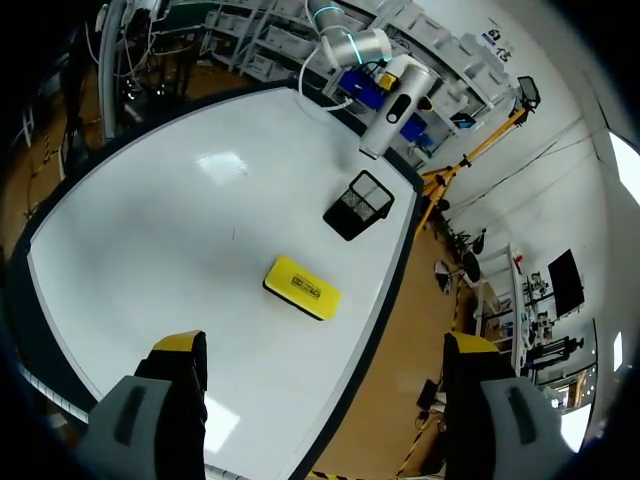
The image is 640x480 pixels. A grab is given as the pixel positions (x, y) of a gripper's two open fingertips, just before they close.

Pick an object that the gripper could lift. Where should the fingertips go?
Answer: [[293, 323], [321, 275]]

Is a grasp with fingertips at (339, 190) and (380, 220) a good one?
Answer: Yes

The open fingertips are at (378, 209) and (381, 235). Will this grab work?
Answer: No

